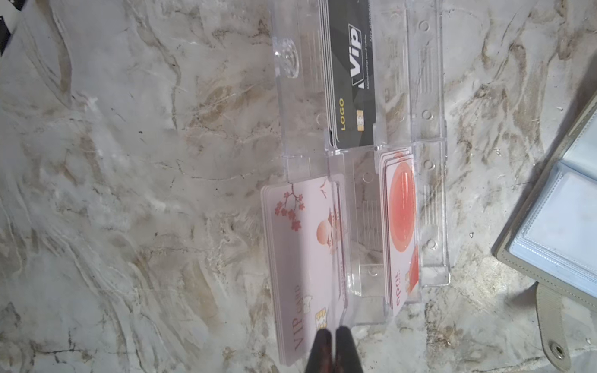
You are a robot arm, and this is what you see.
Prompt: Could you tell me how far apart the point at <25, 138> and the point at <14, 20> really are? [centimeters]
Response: About 9.7cm.

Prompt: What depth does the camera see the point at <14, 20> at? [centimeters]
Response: About 28.8cm.

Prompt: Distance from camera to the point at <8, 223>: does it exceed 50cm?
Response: No.

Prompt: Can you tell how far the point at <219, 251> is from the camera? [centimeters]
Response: About 27.5cm.

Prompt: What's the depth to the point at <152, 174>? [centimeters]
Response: About 27.8cm.

